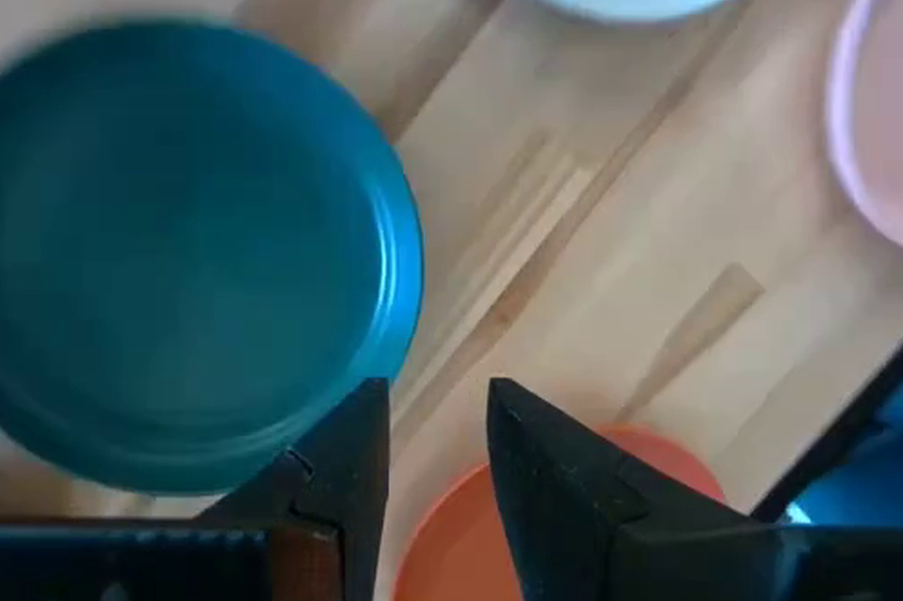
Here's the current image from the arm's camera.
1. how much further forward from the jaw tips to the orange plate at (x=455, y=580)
Still 16.2 cm.
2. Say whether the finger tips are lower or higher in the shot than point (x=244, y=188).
The finger tips are lower in the shot.
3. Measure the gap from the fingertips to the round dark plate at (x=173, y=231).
approx 18.8 cm
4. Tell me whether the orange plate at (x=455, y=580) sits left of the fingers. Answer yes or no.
No
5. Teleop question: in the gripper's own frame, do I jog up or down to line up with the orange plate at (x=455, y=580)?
Go down.
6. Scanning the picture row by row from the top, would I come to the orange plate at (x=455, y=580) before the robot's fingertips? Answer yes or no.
No.
